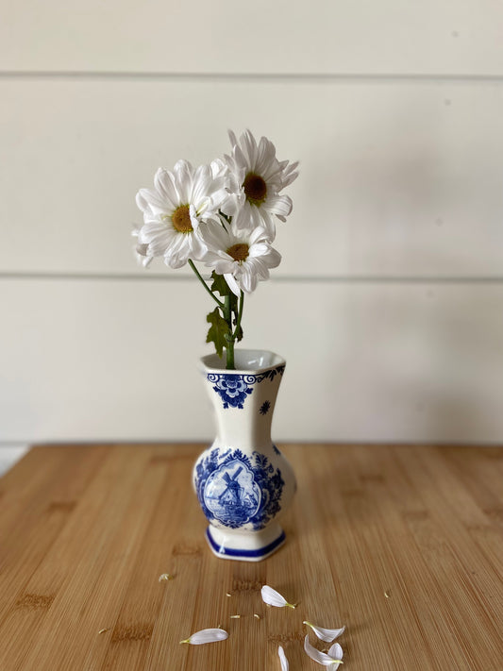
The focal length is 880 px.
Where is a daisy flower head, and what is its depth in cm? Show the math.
Position in the image: (257, 184)
Endpoints: (248, 130), (271, 240)
Apparent span = sqrt((271 - 248)**2 + (240 - 130)**2) = 112 px
Real span ~ 6.6 cm
Depth = focal length * real span / apparent span = 880 * 6.6 / 112 = 51.9 cm
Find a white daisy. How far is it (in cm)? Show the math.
Position in the image: (178, 212)
Endpoints: (147, 261), (202, 165)
Apparent span = sqrt((202 - 147)**2 + (261 - 165)**2) = 111 px
Real span ~ 6.4 cm
Depth = focal length * real span / apparent span = 880 * 6.4 / 111 = 50.7 cm
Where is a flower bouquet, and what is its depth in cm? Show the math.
Position in the image: (248, 379)
Endpoints: (229, 134), (252, 561)
Apparent span = sqrt((252 - 229)**2 + (561 - 134)**2) = 428 px
Real span ~ 25.8 cm
Depth = focal length * real span / apparent span = 880 * 25.8 / 428 = 53.0 cm
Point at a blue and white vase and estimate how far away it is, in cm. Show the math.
Position in the image: (243, 459)
Endpoints: (243, 349), (244, 561)
Apparent span = sqrt((244 - 243)**2 + (561 - 349)**2) = 212 px
Real span ~ 13.2 cm
Depth = focal length * real span / apparent span = 880 * 13.2 / 212 = 54.8 cm
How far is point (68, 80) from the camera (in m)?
0.68
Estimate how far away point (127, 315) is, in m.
0.72
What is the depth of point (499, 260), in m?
0.70
